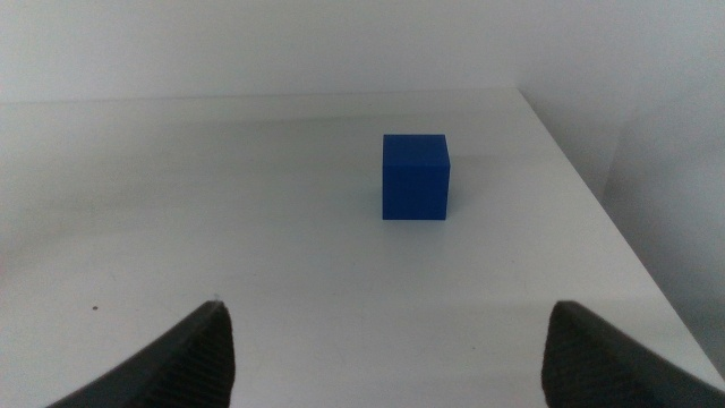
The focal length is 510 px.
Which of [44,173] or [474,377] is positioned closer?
[474,377]

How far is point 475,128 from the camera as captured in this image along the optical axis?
52.4 cm

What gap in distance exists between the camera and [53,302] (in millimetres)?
331

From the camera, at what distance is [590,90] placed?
612 mm

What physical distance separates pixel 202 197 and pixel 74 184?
0.12m

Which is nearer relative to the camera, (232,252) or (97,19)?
(232,252)

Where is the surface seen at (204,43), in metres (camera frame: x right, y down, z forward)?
(-0.167, -0.181, 0.571)

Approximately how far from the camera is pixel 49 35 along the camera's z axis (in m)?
0.56

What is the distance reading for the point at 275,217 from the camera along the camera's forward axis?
40.4 centimetres

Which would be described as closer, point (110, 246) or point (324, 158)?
point (110, 246)

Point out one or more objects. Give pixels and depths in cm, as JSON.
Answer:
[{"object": "blue cube", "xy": [415, 176], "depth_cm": 36.9}]

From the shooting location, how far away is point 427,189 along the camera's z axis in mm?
376

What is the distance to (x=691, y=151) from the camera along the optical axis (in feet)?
1.68

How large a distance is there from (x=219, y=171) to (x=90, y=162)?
128mm

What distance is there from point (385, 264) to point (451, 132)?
21.6 centimetres

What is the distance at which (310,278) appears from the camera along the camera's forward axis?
1.126 feet

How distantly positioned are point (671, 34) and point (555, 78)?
12.0 cm

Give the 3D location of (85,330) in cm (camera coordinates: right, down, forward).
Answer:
(-16.2, 7.5, 31.0)
